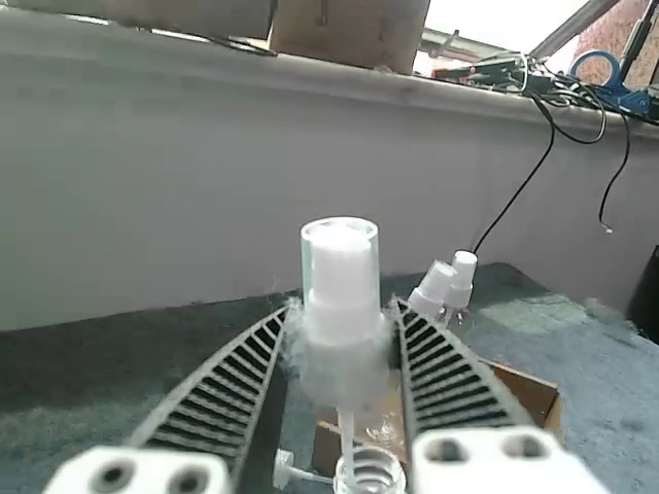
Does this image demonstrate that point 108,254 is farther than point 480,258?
No

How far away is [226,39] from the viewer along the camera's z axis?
0.38 meters

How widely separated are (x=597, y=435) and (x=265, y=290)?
1.184ft

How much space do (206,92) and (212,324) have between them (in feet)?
0.74

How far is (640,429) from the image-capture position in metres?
0.43

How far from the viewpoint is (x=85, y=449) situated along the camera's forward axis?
309 millimetres

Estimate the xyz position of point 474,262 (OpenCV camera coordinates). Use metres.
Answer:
(0.111, 0.012, 0.357)

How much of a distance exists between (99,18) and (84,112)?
0.08m

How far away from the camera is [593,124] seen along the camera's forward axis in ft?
2.32

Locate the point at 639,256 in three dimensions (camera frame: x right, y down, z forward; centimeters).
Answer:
(67.8, 2.0, 101.7)

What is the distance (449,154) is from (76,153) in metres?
0.44

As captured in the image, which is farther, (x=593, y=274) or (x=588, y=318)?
(x=593, y=274)

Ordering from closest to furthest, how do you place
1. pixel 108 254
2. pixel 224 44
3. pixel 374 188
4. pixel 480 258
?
pixel 224 44 < pixel 108 254 < pixel 374 188 < pixel 480 258

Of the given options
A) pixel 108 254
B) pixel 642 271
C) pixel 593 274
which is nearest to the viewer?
pixel 108 254

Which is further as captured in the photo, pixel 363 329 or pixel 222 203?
pixel 222 203

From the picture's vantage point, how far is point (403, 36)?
0.50 metres

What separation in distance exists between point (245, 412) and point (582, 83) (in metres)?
0.78

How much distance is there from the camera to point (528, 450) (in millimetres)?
77

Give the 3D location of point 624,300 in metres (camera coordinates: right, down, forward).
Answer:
(0.678, 0.120, 1.071)

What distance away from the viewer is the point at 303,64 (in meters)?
0.43

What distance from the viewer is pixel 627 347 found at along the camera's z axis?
0.59 m

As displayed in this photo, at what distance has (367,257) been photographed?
10.7cm

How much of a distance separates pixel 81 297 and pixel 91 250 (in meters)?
0.05
